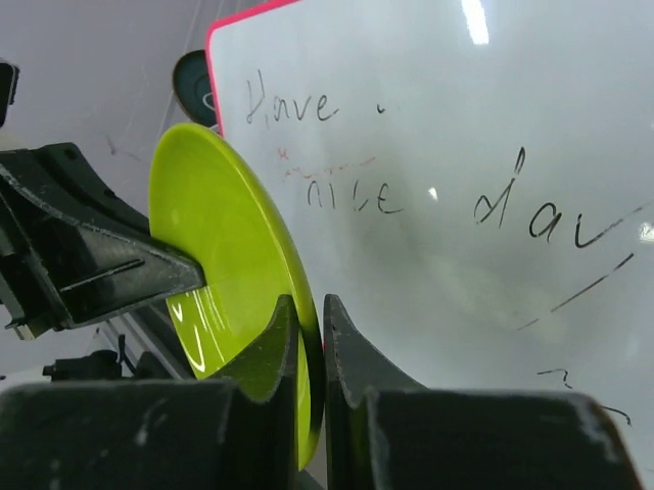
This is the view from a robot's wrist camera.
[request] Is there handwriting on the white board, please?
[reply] Yes, there is.
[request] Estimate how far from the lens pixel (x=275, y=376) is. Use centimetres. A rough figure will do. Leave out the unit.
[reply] 8
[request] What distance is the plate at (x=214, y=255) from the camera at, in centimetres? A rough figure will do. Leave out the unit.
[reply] 21
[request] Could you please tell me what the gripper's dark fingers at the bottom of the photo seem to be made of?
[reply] They seem to be made of black plastic or rubber.
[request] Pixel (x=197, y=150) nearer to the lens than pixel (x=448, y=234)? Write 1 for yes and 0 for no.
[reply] 1
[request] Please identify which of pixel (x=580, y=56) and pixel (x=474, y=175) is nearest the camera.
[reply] pixel (x=580, y=56)
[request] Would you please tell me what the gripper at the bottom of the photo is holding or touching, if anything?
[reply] A yellow-green round, plate-like object.
